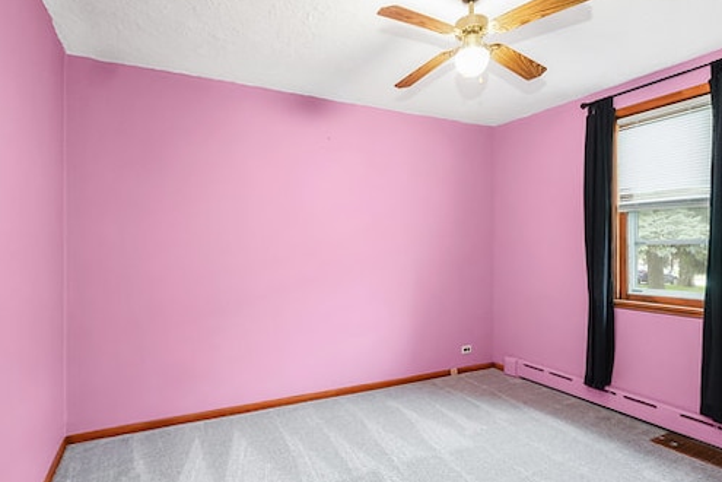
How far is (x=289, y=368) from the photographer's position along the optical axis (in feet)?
11.2

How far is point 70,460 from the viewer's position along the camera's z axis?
246cm

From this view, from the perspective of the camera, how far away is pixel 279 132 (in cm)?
343

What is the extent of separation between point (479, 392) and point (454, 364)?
56 centimetres

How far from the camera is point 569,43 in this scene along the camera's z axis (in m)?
2.69

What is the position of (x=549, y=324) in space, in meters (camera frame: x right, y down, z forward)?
(1.88, 0.84, 3.88)

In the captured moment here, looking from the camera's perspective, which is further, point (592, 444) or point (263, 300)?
point (263, 300)

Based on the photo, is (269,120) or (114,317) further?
(269,120)

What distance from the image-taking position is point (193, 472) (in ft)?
7.68

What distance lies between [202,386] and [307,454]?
1089mm

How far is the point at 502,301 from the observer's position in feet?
14.4

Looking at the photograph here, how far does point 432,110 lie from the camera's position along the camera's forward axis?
13.2 ft

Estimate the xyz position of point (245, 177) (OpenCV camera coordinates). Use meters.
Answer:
(-0.97, -0.53, 3.30)

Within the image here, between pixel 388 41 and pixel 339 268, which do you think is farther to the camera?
pixel 339 268

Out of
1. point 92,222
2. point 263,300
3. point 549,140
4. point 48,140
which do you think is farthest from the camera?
point 549,140

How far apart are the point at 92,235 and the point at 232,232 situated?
38.1 inches

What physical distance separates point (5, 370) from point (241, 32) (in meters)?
2.18

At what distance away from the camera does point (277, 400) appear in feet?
10.9

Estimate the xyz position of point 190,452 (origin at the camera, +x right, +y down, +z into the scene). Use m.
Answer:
(-1.15, 1.42, 2.58)

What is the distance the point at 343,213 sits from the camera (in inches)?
146

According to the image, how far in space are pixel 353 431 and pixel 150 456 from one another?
1.38m

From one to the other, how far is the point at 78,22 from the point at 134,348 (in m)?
2.17

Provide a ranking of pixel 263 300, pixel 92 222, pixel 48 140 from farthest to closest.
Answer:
pixel 263 300 > pixel 92 222 > pixel 48 140
